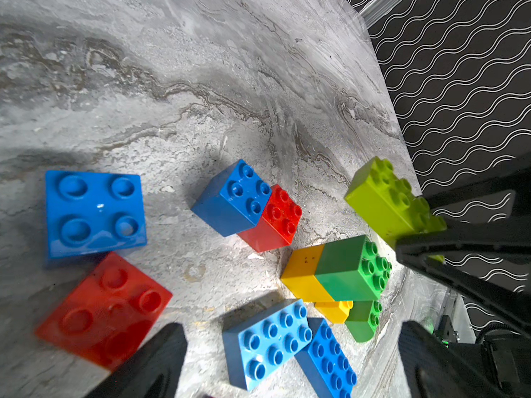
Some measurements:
Q1. Is the red square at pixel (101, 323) to the right of the green square brick at pixel (354, 273) or to the left of it, in the image?
A1. Left.

Q2. Which horizontal direction does the blue square brick at pixel (96, 213) take toward the yellow brick at pixel (298, 279) in this image, right or left?
A2. Right.

Q3. In this wrist-camera image, is the green square brick at pixel (354, 273) farther from the camera than the red square or closer to it?
A3. Farther.

Q4. Measured from the green square brick at pixel (354, 273), is the blue square brick at pixel (96, 213) up or down in the camera frame?
A4. Up.

Q5. Does the yellow brick at pixel (298, 279) lie farther from the camera than the blue square brick at pixel (96, 213), or closer to it?
A5. Farther.

Q6. Direction in the image for moving the yellow brick at pixel (298, 279) to the blue square brick at pixel (96, 213)? Answer up or down.
A6. Up.

Q7. quick one: in the image, would the blue square brick at pixel (96, 213) go down or up to get to the red square?
A7. Down.

